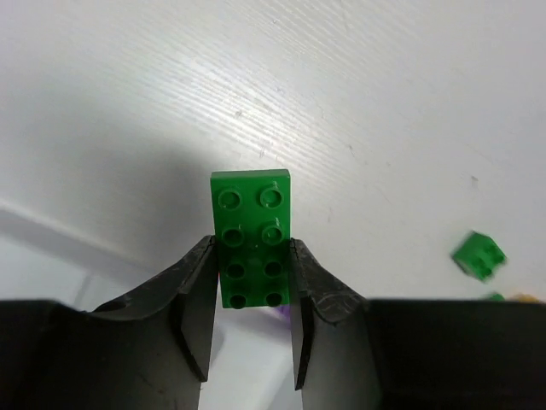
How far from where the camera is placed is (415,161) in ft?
0.916

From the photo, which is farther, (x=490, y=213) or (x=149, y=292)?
(x=490, y=213)

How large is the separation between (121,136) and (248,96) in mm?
93

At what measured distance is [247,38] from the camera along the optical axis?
23.2 cm

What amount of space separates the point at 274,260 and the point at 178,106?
0.144 meters

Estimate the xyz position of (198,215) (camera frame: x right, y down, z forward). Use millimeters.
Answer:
(-51, 6, 251)

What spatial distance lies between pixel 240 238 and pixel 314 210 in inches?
5.44

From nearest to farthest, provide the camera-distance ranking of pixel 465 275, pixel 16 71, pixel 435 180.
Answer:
1. pixel 16 71
2. pixel 435 180
3. pixel 465 275

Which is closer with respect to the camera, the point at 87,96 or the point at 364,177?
the point at 87,96

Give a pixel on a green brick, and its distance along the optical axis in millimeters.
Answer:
(252, 201), 137 millimeters

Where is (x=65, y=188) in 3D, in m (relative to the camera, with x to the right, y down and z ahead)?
(-0.138, -0.014, 0.228)

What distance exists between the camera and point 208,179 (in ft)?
0.810

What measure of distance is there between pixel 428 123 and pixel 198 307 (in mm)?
252

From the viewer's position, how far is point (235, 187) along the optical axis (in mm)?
135

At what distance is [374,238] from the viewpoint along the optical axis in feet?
0.941

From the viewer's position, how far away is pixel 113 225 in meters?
0.239

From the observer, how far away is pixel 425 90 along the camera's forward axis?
0.878ft

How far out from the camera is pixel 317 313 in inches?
2.71
